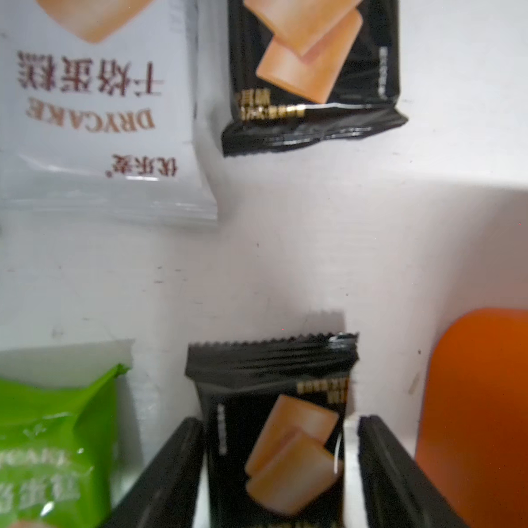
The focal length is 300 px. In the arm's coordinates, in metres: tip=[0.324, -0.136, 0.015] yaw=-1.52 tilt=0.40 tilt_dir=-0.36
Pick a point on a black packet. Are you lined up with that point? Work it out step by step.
Black packet: at (272, 437)
Where the gripper would land: (283, 428)
Offset right in the image ≈ -0.005 m
Offset up in the image ≈ 0.003 m
Image right, in the arm's axes = (cos(yaw), sin(yaw)) = (cos(-1.52), sin(-1.52)) = (0.051, -0.999)
Image up, in the arm's axes = (-sin(yaw), cos(yaw)) = (0.999, 0.051)
Move = offset right × image right + offset up × image up = -0.005 × (0.051, -0.999) + 0.003 × (0.999, 0.051) = (0.003, 0.005) m
Goal = tip + move = (0.324, -0.136) + (0.003, 0.005) = (0.327, -0.131) m
Length of the move = √(0.003² + 0.005²) = 0.006 m
Lined up (within 0.02 m)? 0.006 < 0.02, so yes
